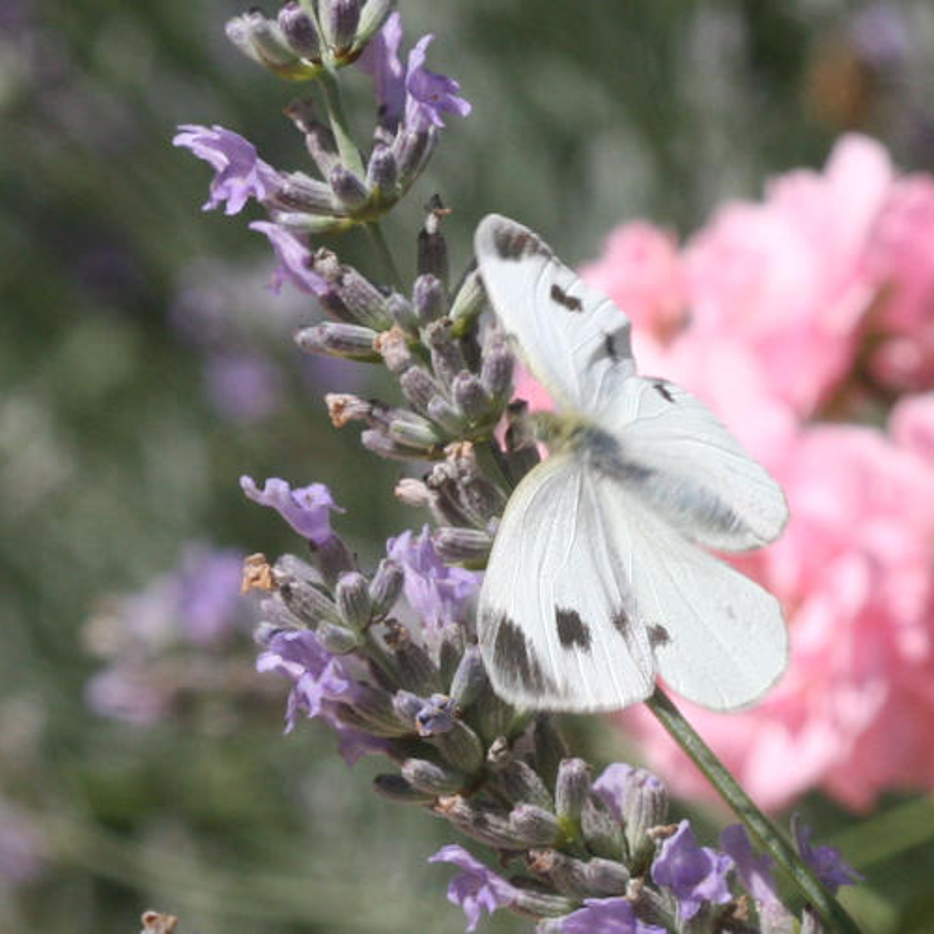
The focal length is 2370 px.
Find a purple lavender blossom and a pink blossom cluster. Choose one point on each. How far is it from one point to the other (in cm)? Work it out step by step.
Purple lavender blossom: at (385, 70), depth ≈ 21.5 cm
Pink blossom cluster: at (897, 490), depth ≈ 31.4 cm
Difference across the image ≈ 7.2 cm
Depth difference = 31.4 - 21.5 = 9.9 cm
Straight-line distance = sqrt(difference across the image^2 + depth difference^2) = sqrt(7.2^2 + 9.9^2) = 12.2 cm
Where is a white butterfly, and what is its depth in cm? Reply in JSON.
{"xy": [619, 518], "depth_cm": 20.5}
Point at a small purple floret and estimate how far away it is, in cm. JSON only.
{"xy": [228, 167], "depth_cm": 20.8}
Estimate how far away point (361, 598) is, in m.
0.201
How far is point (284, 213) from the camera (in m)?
0.206
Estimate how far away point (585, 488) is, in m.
0.204
